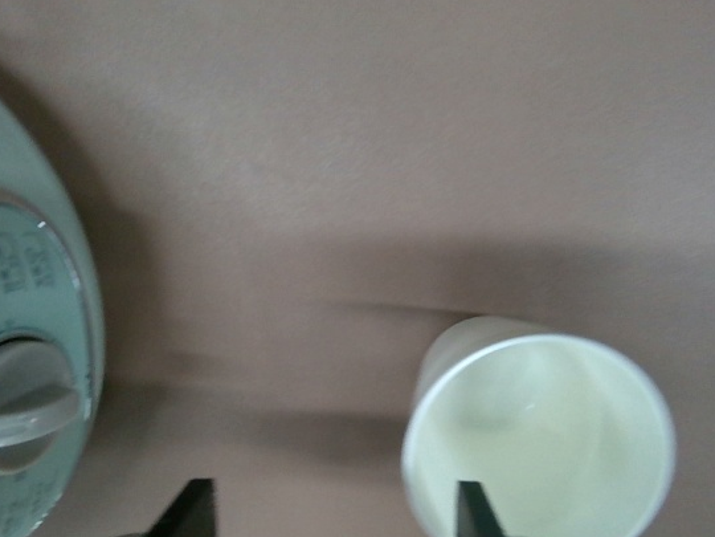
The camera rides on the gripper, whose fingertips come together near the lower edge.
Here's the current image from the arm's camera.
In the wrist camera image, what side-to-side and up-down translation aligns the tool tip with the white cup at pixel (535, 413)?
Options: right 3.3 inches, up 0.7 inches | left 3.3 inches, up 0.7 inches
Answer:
right 3.3 inches, up 0.7 inches
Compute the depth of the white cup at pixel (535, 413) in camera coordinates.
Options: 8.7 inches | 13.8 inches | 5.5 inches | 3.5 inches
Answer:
8.7 inches
